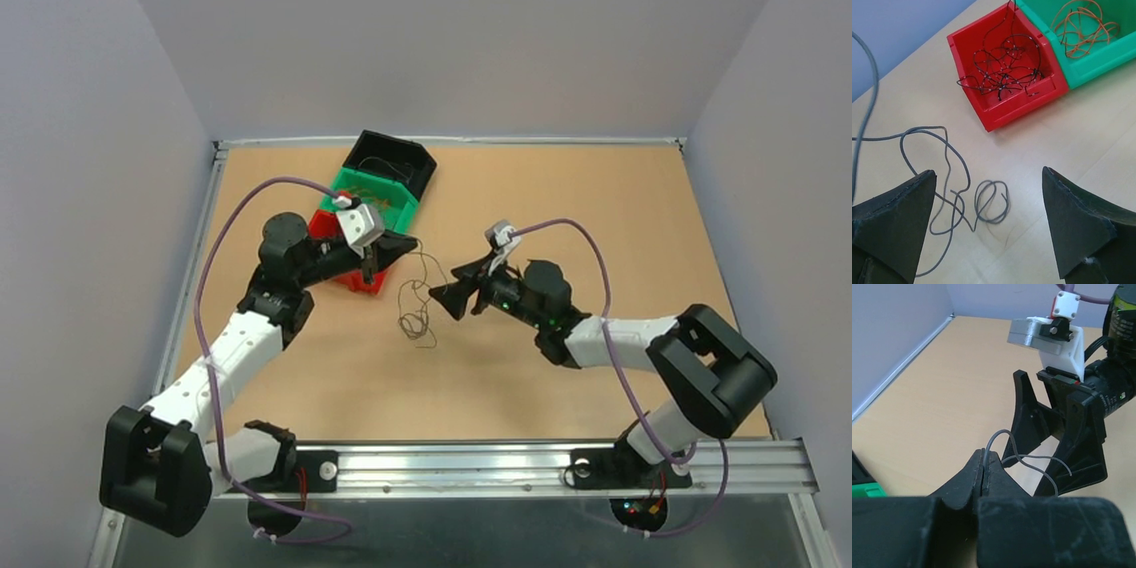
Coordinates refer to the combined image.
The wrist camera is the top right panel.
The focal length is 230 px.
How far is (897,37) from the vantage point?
584 millimetres

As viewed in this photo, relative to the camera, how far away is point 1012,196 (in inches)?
11.01

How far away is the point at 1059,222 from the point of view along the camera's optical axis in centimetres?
10.7

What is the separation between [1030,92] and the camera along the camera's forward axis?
298mm

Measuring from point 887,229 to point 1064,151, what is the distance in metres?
0.238

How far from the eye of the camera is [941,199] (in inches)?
12.45

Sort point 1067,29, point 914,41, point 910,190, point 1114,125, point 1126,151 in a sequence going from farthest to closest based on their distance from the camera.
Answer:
point 914,41
point 1067,29
point 1114,125
point 1126,151
point 910,190

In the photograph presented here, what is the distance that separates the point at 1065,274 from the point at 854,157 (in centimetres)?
45.3

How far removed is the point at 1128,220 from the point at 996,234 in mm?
218

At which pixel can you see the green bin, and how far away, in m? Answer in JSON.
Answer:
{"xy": [1104, 61], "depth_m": 0.286}

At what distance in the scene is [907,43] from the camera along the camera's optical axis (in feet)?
1.978

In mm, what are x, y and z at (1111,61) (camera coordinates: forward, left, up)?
(285, -145, 99)

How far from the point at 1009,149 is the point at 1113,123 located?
0.434ft

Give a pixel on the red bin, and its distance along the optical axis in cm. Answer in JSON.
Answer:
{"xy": [1026, 106], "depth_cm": 30.1}

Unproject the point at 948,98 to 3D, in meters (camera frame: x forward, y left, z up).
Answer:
(0.426, 0.083, 0.079)

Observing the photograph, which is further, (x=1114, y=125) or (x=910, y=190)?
(x=1114, y=125)

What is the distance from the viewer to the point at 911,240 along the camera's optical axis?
106 mm

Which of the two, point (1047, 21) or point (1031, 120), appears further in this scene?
point (1047, 21)

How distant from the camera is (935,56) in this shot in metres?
0.522
